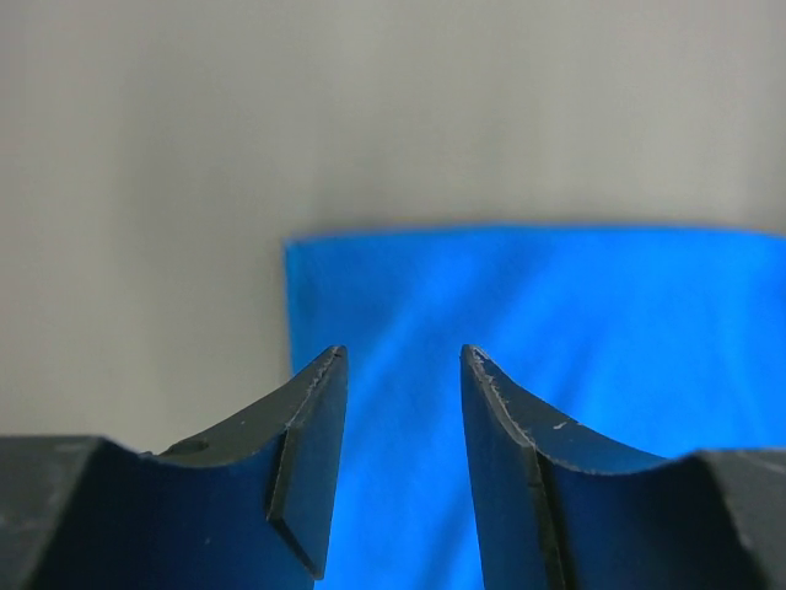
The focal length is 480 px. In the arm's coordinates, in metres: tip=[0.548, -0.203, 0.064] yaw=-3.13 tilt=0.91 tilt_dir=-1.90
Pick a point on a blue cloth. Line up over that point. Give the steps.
Blue cloth: pixel (647, 332)
Spot straight below the gripper: (368, 345)
Gap right in the image ≈ 0.140 m
Gap up in the image ≈ -0.001 m
Image right, in the arm's axes = (cos(yaw), sin(yaw)) = (cos(-3.13), sin(-3.13)) = (-1.000, -0.012)
Image up, in the arm's axes = (-sin(yaw), cos(yaw)) = (0.012, -1.000)
Move = gap right × image right + gap up × image up = 0.140 × (-1.000, -0.012) + (-0.001) × (0.012, -1.000) = (-0.140, -0.001) m
Goal = tip + move = (0.548, -0.203) + (-0.140, -0.001) = (0.408, -0.204) m
Distance to move = √((-0.140)² + (-0.001)²) = 0.140 m
Already lined up (within 0.02 m)? 0.140 ≥ 0.02, so no
